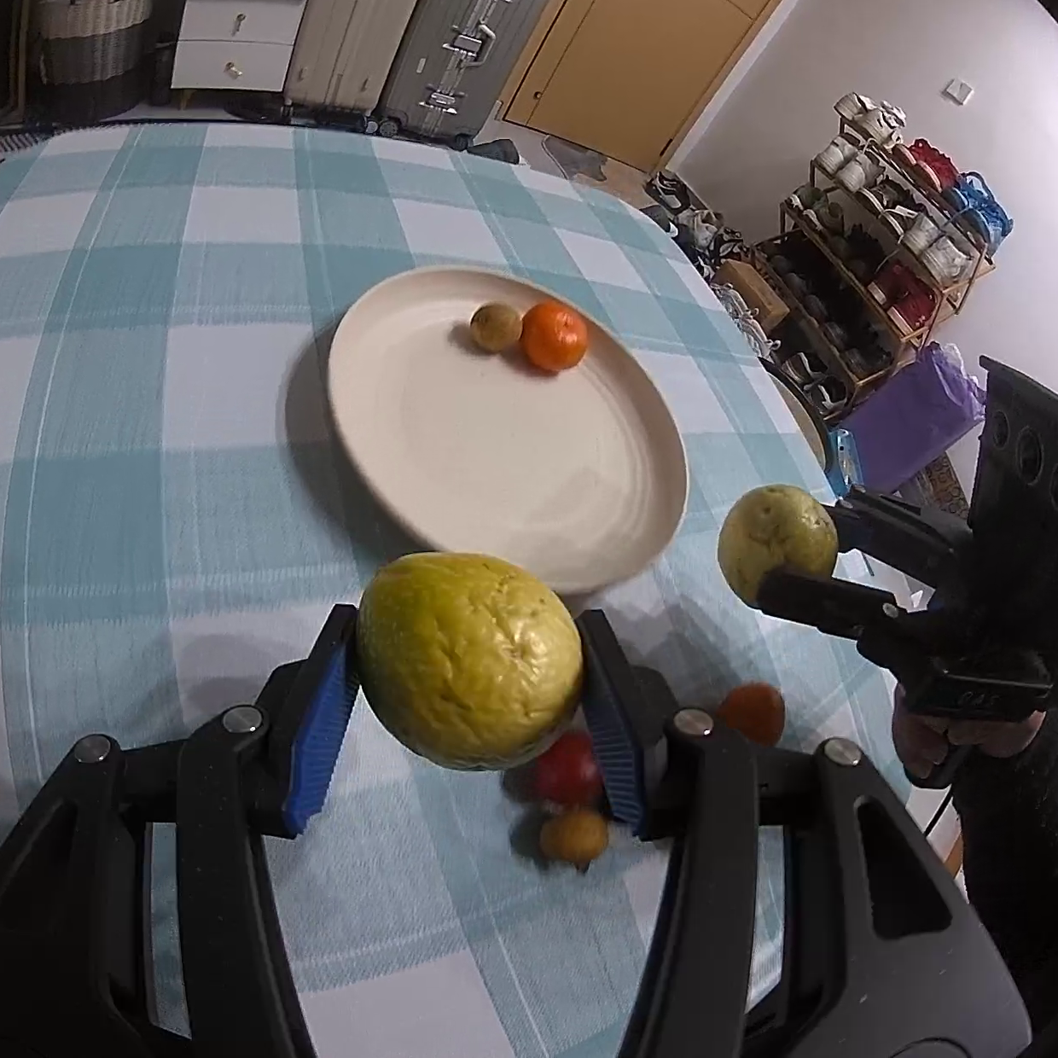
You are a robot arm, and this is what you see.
With only the camera's flash lighting them and equally reflective surfaces, which should I tell someone will look dimmer, the yellow fruit @ (470, 659) or the olive-brown fruit @ (496, 327)?
A) the yellow fruit B) the olive-brown fruit
Answer: B) the olive-brown fruit
Would the olive-brown fruit @ (496, 327) need a longer hook than the yellow fruit @ (470, 659) to pull it in to the camera?
A) no B) yes
Answer: B) yes
